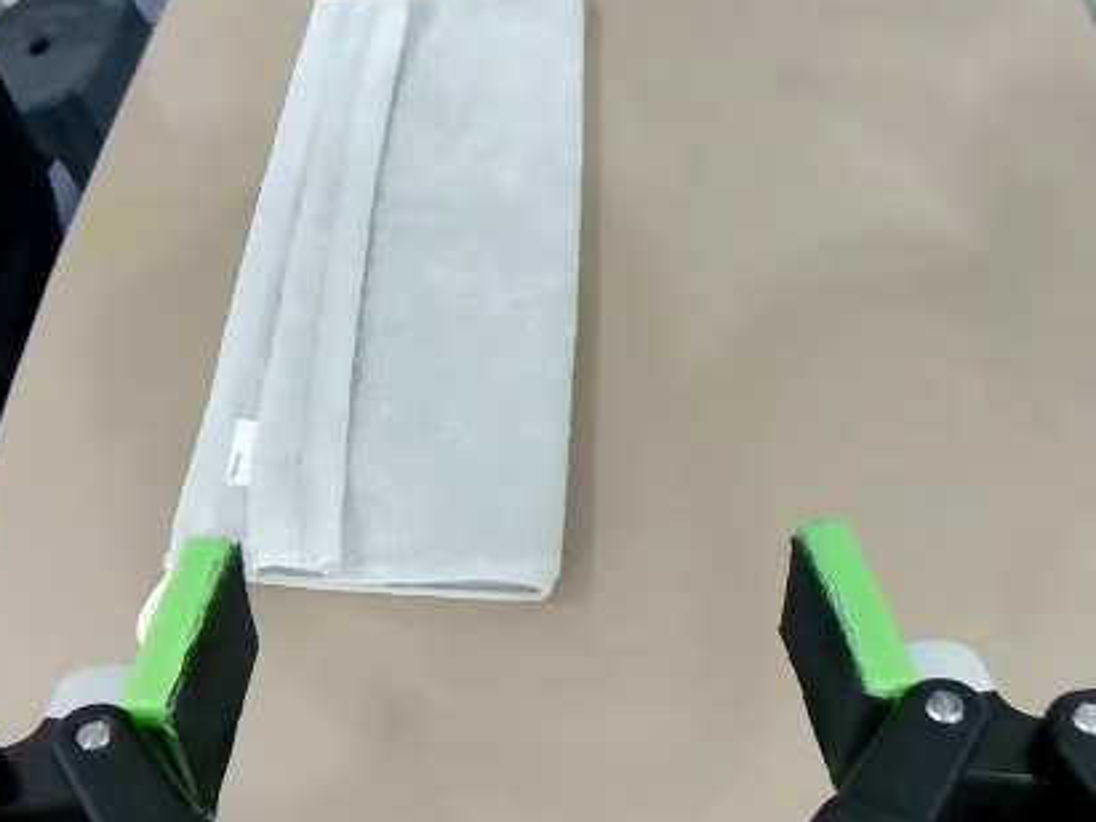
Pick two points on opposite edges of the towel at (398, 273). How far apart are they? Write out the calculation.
Actual span ≈ 16.3 cm
Endpoints: (245, 261), (577, 289)
Span in the image = √((577 − 245)² + (289 − 261)²) = 333 px
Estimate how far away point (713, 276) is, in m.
0.442
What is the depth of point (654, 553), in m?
0.371
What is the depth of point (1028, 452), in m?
0.380
